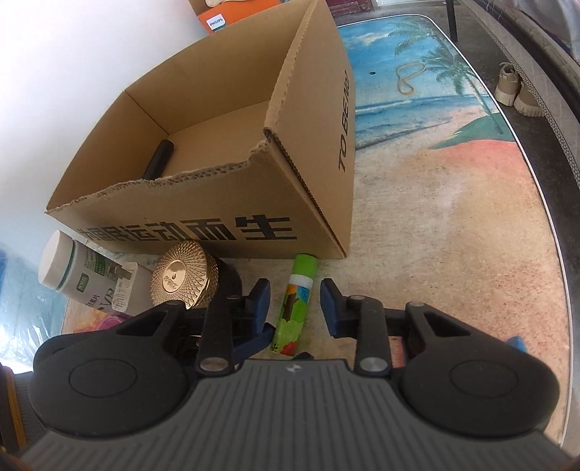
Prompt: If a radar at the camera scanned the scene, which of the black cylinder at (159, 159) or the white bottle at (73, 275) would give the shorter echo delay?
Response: The white bottle

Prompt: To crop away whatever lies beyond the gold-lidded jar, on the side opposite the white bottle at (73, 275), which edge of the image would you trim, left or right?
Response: Right

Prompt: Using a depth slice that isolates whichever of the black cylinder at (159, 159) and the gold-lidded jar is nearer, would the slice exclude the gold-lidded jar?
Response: No

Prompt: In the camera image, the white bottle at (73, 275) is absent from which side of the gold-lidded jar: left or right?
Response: Right

